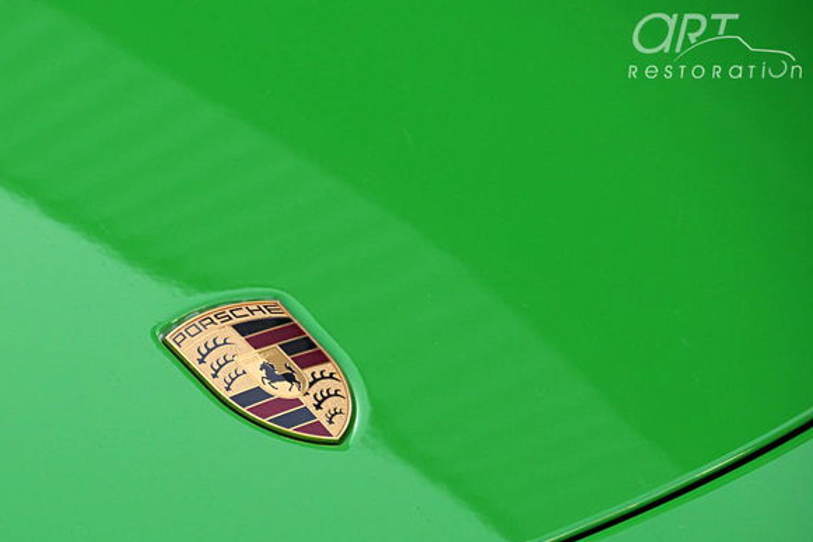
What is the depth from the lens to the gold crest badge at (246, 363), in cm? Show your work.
Edge pixels: (208, 307), (340, 443)
True span parallel to the image plane ≈ 6.1 cm
Span in pixels = √((340 - 208)² + (443 - 307)²) = 190 px
Focal length ≈ 8580 px
Depth = focal length × true span / span in pixels = 8580 × 6.1 / 190 = 275.5 cm
